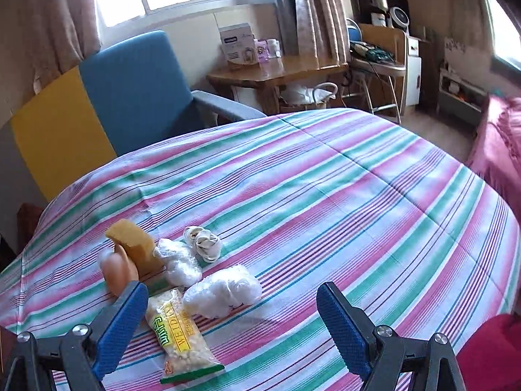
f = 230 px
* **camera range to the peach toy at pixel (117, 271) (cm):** 23
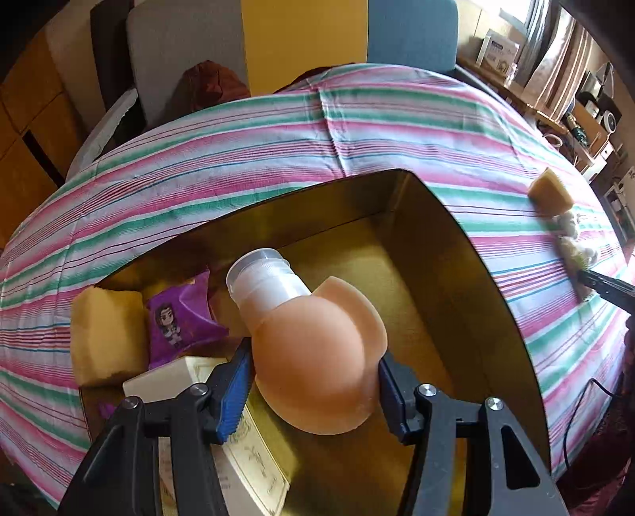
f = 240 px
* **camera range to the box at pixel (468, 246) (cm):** 13
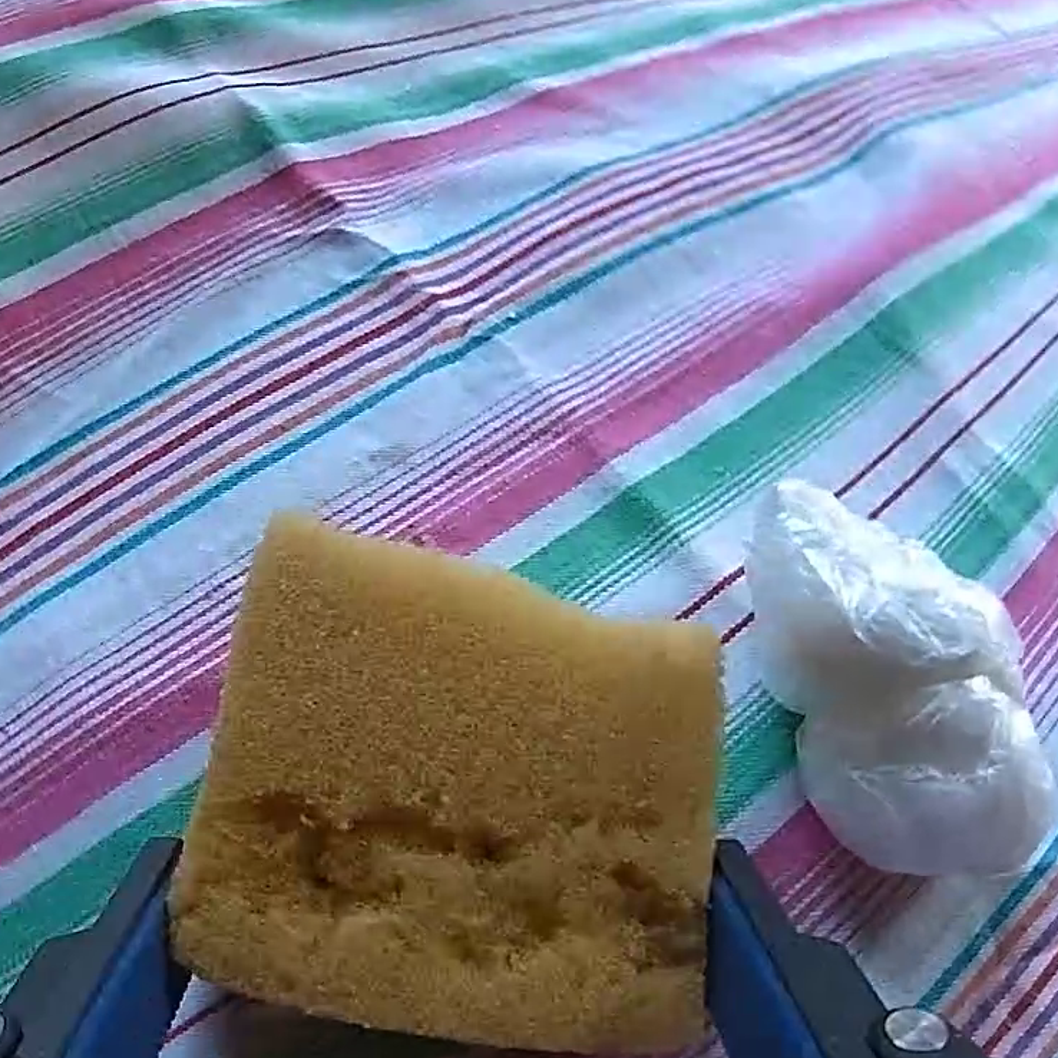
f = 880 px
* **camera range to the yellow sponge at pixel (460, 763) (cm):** 11
